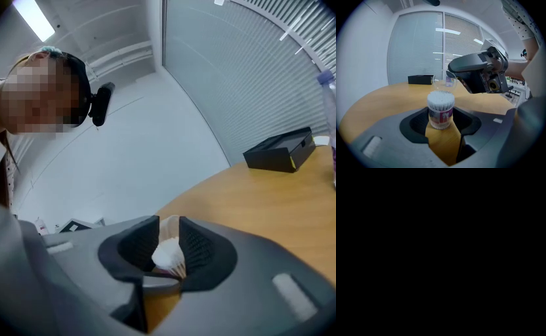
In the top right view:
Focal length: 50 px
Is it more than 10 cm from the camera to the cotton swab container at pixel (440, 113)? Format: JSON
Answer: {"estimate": false}
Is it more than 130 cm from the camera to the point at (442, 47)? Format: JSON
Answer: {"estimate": false}
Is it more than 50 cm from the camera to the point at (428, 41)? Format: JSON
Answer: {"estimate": true}
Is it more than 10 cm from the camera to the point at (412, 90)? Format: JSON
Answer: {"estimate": true}
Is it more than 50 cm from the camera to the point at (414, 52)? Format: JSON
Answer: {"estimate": true}
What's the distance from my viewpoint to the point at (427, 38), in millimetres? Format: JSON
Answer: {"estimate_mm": 689}
